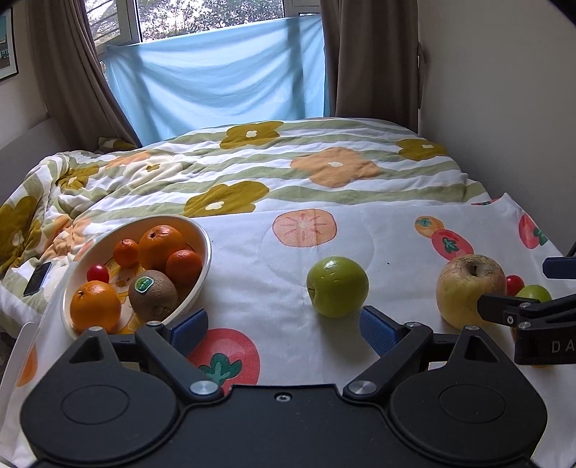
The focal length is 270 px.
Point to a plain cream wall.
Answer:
(504,107)

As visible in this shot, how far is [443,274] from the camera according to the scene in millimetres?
210

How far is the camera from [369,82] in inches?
45.91

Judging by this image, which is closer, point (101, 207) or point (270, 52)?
point (101, 207)

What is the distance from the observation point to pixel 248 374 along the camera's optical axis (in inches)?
8.05

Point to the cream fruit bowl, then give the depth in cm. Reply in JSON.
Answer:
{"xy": [202, 277], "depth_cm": 24.3}

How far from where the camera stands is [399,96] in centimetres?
120.3

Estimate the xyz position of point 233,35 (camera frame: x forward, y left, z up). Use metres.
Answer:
(1.097, 0.274, 1.170)

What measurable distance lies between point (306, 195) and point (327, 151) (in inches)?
12.15

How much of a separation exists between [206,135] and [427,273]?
1.164m

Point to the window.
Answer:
(202, 18)

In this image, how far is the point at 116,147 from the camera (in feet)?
4.325

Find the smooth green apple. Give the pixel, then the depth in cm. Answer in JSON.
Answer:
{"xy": [337, 286], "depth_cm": 21.6}

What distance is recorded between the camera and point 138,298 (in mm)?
220

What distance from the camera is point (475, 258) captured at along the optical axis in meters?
0.201

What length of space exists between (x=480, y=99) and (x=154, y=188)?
1293mm

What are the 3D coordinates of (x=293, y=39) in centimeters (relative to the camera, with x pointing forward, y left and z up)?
(114.0, -5.6, 115.8)

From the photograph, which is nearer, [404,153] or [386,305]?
[386,305]

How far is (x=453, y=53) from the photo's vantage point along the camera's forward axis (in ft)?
2.466

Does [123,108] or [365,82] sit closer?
[365,82]

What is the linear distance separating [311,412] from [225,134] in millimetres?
1242

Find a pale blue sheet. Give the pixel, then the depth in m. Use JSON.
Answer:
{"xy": [223, 83], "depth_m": 1.284}
